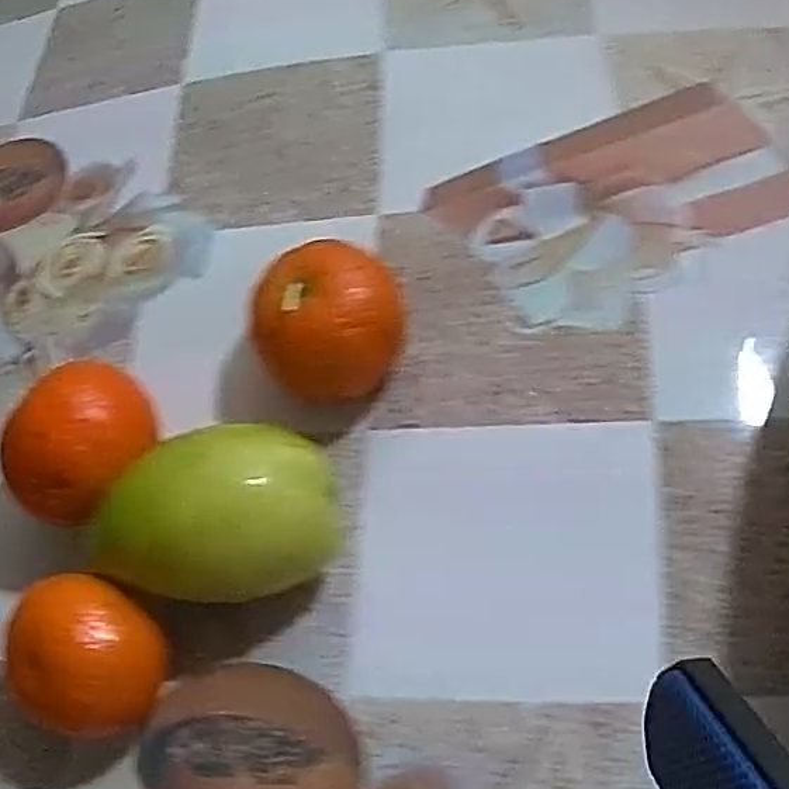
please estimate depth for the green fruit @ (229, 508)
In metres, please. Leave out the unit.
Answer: 0.168
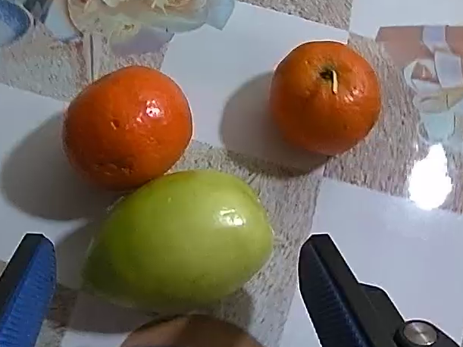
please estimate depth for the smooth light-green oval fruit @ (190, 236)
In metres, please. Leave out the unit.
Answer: 0.113
